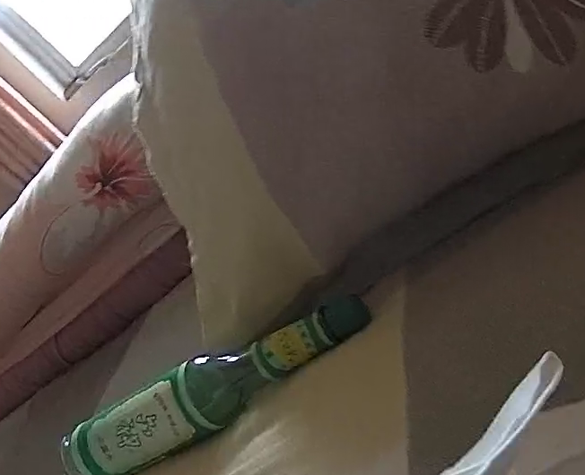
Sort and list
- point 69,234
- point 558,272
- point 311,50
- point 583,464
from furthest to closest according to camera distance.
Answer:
1. point 69,234
2. point 311,50
3. point 558,272
4. point 583,464

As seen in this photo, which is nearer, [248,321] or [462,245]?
[462,245]

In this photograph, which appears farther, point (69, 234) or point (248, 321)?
point (69, 234)

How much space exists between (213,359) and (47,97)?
7.634 feet

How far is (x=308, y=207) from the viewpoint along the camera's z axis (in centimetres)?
37.5

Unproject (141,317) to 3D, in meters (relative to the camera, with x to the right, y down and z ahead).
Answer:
(-0.171, 0.089, 0.744)

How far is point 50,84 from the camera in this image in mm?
2455

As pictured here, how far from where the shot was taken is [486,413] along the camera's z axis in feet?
0.80

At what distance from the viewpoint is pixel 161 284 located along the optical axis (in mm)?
725

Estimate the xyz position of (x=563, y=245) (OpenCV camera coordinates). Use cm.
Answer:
(12.5, -0.1, 29.3)

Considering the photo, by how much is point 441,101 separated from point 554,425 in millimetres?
175

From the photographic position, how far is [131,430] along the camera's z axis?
403 millimetres

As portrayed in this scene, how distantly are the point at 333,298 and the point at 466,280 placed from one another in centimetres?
8.5

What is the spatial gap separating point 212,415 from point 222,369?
2.8cm

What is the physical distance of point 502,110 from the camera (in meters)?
0.32

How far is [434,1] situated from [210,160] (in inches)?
6.51

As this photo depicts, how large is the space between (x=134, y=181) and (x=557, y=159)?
1.361ft

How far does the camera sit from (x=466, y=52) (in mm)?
312

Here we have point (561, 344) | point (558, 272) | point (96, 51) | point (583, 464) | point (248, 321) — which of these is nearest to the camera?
point (583, 464)

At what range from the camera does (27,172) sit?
2470mm

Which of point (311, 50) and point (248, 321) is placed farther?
point (248, 321)

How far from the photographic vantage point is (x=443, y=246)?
1.220 ft

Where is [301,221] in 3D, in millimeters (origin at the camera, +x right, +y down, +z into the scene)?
(5, -9, 379)
